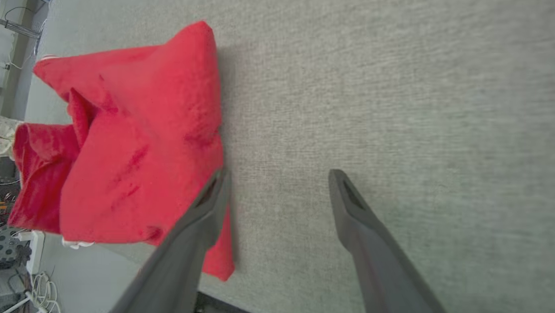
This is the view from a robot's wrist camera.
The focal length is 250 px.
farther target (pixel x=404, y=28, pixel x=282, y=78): pixel x=282, y=78
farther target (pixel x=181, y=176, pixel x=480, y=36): pixel x=181, y=176
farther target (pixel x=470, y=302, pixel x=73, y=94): pixel x=73, y=94
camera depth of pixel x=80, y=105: 17.6 centimeters
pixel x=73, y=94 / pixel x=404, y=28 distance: 21.8 centimeters
